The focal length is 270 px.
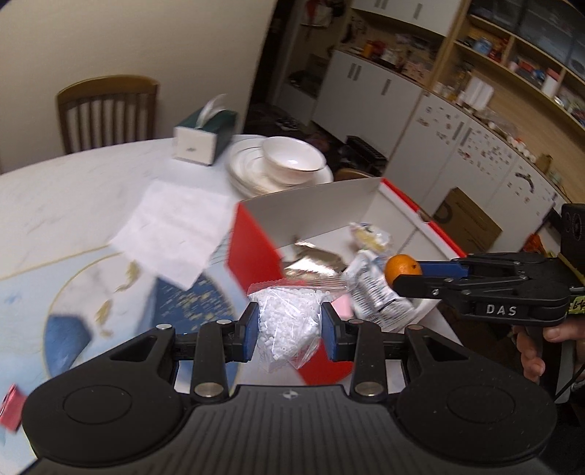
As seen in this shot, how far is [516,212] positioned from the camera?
50.21 inches

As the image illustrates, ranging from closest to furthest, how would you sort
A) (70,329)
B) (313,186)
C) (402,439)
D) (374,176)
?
(402,439)
(70,329)
(313,186)
(374,176)

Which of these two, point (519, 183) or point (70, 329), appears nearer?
point (70, 329)

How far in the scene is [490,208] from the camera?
4.670 ft

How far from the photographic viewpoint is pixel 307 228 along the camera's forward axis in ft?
1.366

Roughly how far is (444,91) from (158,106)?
73.18 inches

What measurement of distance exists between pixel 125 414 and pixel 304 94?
2.963m

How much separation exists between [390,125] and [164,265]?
2.052 meters

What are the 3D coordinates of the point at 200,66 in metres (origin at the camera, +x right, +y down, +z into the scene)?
(-0.394, -0.785, 0.985)

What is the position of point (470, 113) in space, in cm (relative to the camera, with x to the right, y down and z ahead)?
(123.8, -89.3, 141.8)

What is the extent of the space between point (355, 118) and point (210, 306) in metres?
2.246

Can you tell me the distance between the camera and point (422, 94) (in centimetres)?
159.3

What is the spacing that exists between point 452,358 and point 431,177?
1.985m

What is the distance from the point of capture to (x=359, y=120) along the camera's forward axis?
6.890 feet

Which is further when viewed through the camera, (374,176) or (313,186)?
(374,176)

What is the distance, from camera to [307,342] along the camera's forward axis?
13.8 centimetres

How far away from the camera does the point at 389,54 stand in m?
1.925

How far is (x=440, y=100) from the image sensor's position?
1.507 meters

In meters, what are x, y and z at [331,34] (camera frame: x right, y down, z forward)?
(0.420, -2.067, 2.110)

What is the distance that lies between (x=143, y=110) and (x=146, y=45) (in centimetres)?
28.6

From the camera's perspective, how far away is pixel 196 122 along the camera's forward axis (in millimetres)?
478

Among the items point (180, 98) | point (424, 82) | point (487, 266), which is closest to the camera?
point (487, 266)

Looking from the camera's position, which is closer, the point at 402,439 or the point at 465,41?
the point at 402,439
